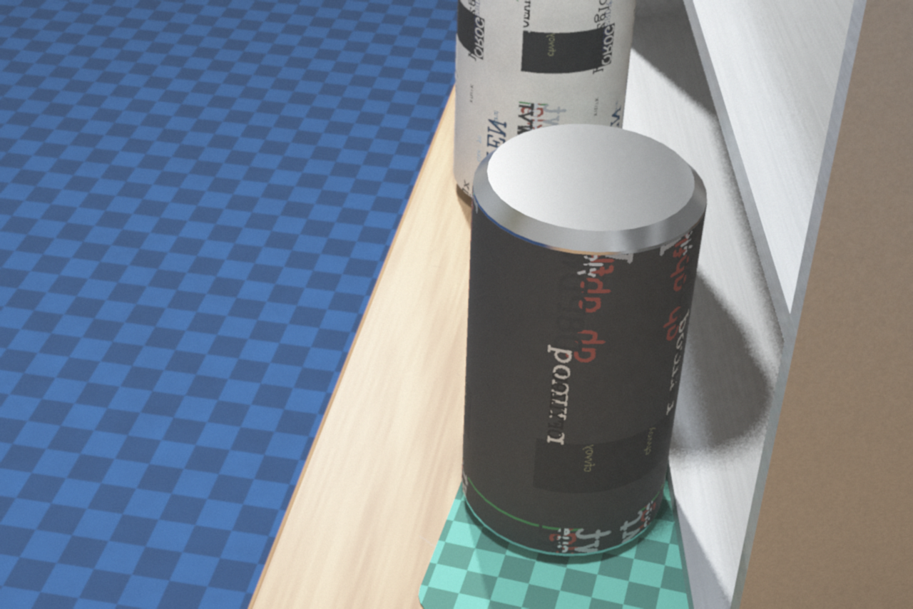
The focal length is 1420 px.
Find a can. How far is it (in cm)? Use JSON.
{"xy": [576, 333], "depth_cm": 39.1}
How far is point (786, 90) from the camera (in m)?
0.401
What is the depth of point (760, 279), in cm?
56.1
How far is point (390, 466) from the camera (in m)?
0.480
